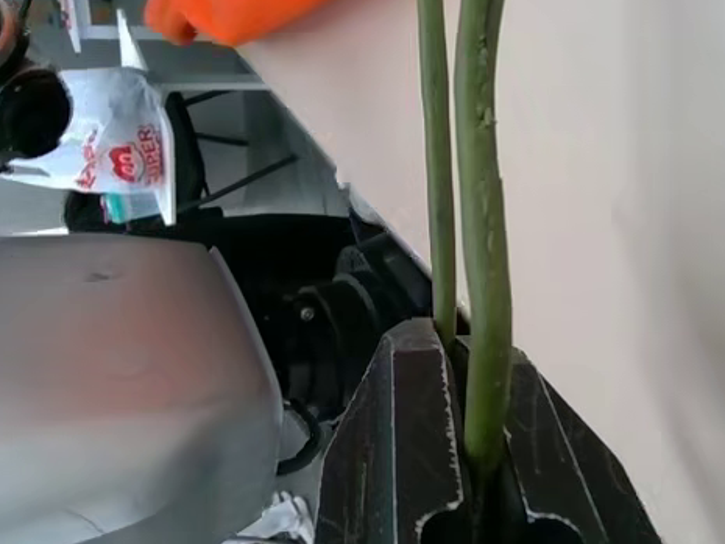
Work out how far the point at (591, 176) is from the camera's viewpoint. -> Roughly 12.2 centimetres from the viewpoint.
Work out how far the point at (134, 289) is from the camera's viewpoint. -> Roughly 31.9 centimetres from the viewpoint.
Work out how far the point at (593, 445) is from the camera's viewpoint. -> Roughly 6.4 centimetres from the viewpoint.
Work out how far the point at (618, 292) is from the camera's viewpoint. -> Roughly 12.1 centimetres from the viewpoint.
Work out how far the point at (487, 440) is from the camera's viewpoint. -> Roughly 6.3 centimetres from the viewpoint.
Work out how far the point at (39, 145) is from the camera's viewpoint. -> Roughly 40.4 centimetres from the viewpoint.
